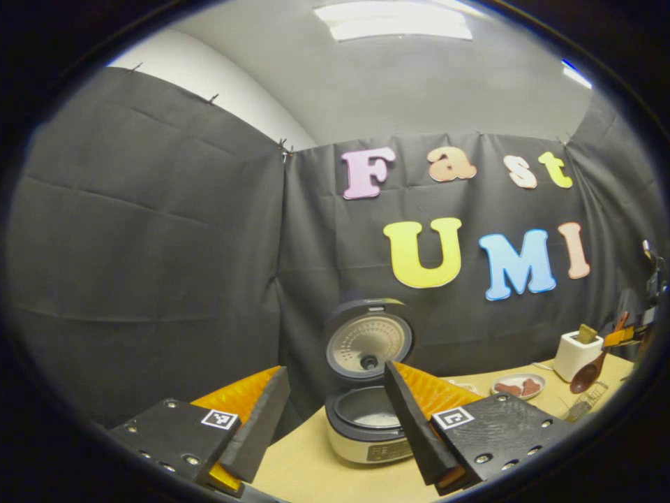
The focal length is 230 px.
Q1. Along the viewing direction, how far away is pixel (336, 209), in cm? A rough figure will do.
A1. about 113cm

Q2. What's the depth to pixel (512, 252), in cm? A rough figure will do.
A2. about 77cm

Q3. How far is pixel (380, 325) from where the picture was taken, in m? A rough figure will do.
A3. about 0.49m

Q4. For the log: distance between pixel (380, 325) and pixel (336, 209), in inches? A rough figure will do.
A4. about 31in

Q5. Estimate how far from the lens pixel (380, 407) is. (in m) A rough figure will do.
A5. about 0.43m

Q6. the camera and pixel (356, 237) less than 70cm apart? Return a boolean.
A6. false

